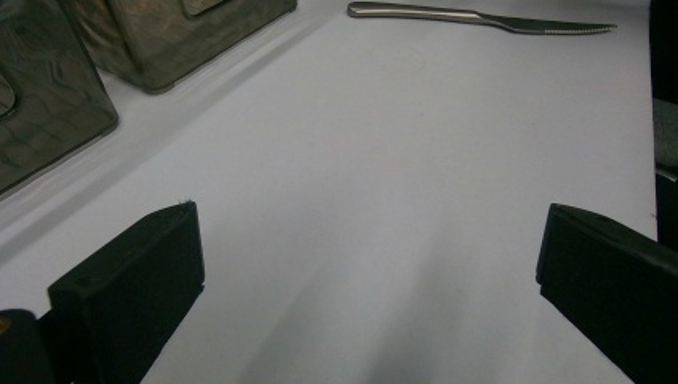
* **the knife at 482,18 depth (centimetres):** 28.6
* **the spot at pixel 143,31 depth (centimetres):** 17.6
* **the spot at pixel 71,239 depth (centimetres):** 14.4
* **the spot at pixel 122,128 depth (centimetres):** 18.4
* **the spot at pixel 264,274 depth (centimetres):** 14.2
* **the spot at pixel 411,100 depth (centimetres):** 21.9
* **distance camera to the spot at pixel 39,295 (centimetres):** 12.9
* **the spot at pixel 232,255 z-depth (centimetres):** 14.6
